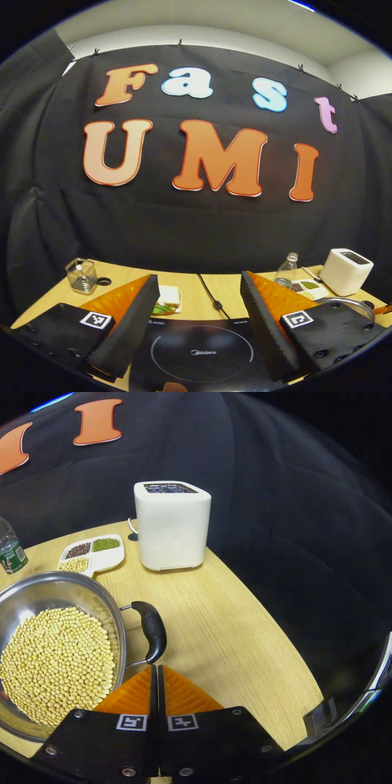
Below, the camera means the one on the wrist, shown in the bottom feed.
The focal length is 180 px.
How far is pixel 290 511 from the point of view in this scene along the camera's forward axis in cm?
49.0

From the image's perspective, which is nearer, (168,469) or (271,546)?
(168,469)

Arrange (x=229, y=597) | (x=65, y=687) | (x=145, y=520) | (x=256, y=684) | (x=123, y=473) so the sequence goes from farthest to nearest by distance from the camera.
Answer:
(x=123, y=473) > (x=229, y=597) > (x=145, y=520) > (x=256, y=684) > (x=65, y=687)

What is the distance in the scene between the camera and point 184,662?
7.73 inches

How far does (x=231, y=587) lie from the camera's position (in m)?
0.309

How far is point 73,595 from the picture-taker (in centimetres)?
20.2

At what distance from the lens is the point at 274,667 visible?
0.205 meters

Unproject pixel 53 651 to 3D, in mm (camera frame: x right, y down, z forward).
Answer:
(-180, 96, 156)

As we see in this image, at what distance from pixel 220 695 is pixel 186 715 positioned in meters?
0.133

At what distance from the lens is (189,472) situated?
530 millimetres

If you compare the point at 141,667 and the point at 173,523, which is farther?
the point at 173,523

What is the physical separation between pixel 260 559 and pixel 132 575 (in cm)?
54.0

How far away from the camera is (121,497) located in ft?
1.603

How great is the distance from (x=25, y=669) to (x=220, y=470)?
2.803 feet

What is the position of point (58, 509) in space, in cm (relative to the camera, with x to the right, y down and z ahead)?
(-43.0, -31.0, 38.4)

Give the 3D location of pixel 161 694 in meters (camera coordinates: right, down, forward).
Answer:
(-0.018, 0.078, 0.092)

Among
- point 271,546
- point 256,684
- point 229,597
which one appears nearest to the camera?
point 256,684

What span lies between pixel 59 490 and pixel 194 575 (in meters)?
0.529

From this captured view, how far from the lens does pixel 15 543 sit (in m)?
0.178

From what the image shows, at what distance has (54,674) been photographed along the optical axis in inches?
5.22

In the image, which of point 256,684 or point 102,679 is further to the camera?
point 256,684

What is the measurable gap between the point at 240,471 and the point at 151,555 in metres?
0.595

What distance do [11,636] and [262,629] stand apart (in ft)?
1.296
